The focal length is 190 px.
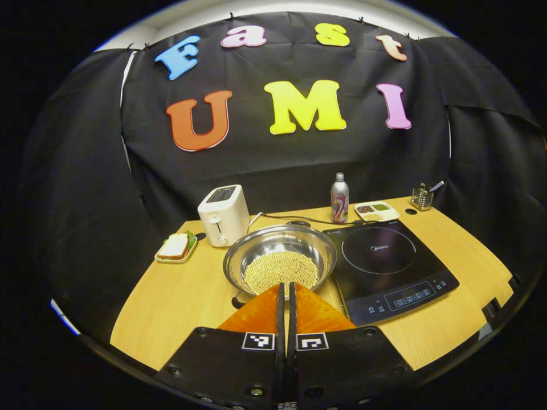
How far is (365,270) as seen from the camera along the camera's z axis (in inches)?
12.27

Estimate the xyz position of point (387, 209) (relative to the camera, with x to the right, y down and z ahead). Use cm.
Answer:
(41.9, 1.9, 58.1)

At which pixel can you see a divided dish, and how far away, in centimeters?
[377, 210], 58.6 centimeters

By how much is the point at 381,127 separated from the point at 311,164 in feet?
1.361

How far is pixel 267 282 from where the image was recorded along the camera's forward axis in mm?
390

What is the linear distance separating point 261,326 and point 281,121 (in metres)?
0.795

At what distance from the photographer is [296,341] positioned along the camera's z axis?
5.9cm

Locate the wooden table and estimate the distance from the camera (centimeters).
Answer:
[174, 307], 32.7 centimeters

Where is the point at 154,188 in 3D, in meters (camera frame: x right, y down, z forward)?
(-0.599, -0.094, 0.772)

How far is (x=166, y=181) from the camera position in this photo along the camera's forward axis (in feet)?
2.533

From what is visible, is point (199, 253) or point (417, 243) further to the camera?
point (199, 253)

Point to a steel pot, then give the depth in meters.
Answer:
(280,259), 0.464 meters

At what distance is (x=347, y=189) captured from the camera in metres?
0.549

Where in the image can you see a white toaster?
(223, 214)

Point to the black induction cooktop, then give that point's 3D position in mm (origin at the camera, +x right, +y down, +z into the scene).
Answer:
[390,267], at (237, 148, 297)

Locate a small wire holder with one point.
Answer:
[422, 196]

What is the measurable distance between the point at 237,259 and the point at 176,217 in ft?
1.932

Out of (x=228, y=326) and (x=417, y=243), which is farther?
(x=417, y=243)

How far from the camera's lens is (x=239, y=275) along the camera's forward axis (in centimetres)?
39.8

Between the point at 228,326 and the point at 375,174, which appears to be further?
the point at 375,174

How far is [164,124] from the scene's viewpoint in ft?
2.151

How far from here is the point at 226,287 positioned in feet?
1.294

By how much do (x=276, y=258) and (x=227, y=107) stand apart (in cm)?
70.0
